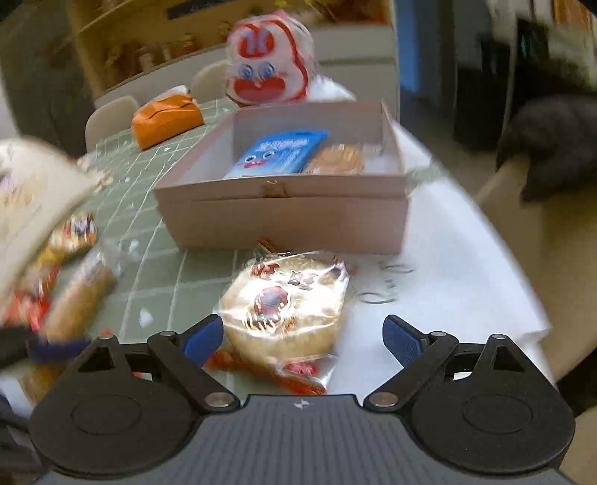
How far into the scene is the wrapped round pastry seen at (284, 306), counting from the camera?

Roughly 12.4 cm

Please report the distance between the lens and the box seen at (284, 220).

Roughly 19.8 cm

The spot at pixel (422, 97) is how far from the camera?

Roughly 276.7 cm

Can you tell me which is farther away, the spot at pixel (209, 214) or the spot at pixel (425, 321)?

The spot at pixel (209, 214)

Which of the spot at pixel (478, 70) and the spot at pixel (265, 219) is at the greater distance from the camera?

The spot at pixel (478, 70)

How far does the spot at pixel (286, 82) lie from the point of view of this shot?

Roughly 46.9 cm

